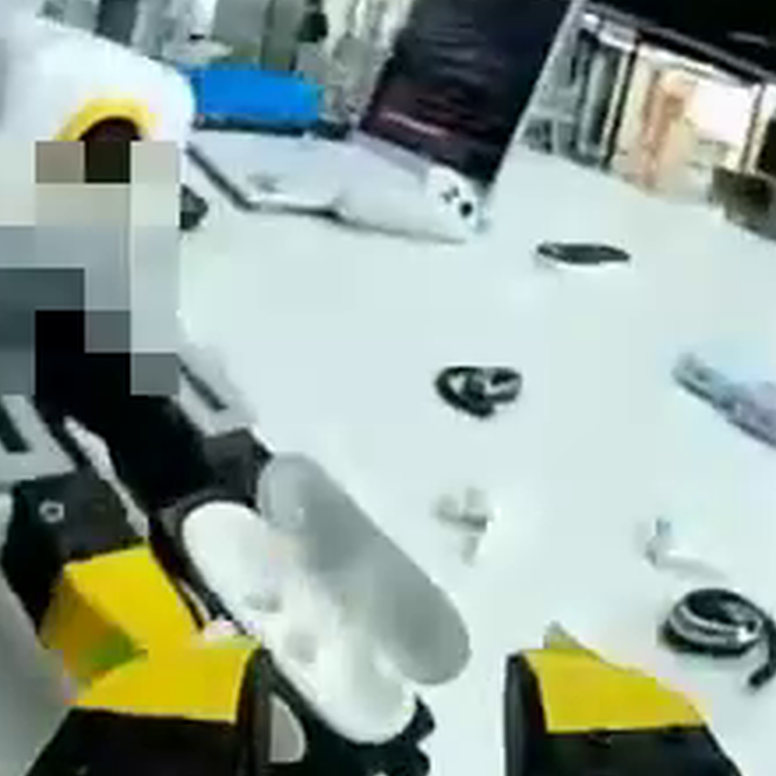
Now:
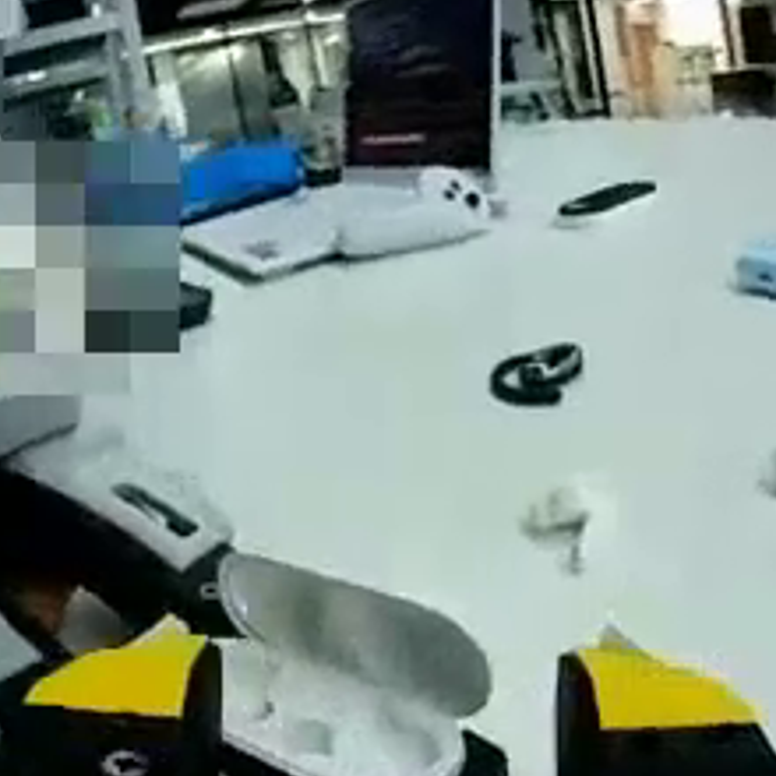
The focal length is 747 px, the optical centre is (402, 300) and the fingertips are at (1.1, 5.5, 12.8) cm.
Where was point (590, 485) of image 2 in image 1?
[498, 494]
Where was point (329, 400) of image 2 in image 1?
[291, 342]
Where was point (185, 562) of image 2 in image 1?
[210, 433]
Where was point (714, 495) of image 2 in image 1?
[595, 538]
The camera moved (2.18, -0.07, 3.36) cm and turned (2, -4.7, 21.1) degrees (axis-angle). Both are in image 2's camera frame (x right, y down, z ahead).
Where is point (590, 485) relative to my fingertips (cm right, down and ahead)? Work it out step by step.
Same point in image 1: (498, 494)
Lens distortion: too large to triangulate
Depth by eye ≈ 23.6 cm
Right of the camera ≈ 6.2 cm
Down from the camera ≈ 6.1 cm
From the fingertips = (right, down, depth) - fingertips = (6.2, 6.1, 23.6) - (1.1, 5.5, 12.8) = (5.1, 0.6, 10.8) cm
Between the fingers? no
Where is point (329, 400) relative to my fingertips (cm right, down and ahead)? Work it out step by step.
Same point in image 1: (291, 342)
Lens distortion: small
Without the rotation = (291, 342) rotated by (-2, 4.7, -21.1) degrees = (379, 393)
Parallax in x = 379 - 329 = 50 px
Pixels from centre = 379 - 402 = -23 px
Depth = (focal length × move right - pixels from centre × move ahead) / parallax = (747 × 2.18 - (-23) × 3.36) / 50 = (1628.46 - (-77.28)) / 50 = 1705.74 / 50 = 34.1 cm
Right of the camera = (x - centre x) × depth / focal length = (329 - 402) × 34.1 / 747 = -3.3 cm
Down from the camera = (y - centre y) × depth / focal length = (400 - 300) × 34.1 / 747 = 4.6 cm
From the fingertips = (right, down, depth) - fingertips = (-3.3, 4.6, 34.1) - (1.1, 5.5, 12.8) = (-4.4, -0.9, 21.3) cm
Between the fingers? no
